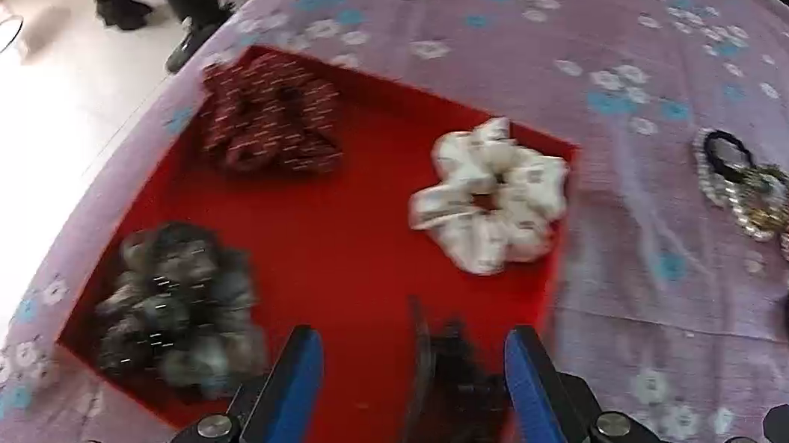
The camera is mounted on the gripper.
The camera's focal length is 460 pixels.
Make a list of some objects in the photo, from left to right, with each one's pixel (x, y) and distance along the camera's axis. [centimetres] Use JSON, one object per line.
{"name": "dark red scrunchie", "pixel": [261, 113], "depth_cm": 26.1}
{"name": "white scrunchie", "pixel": [526, 184], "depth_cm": 25.9}
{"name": "black hair tie", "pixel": [734, 172], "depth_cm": 31.0}

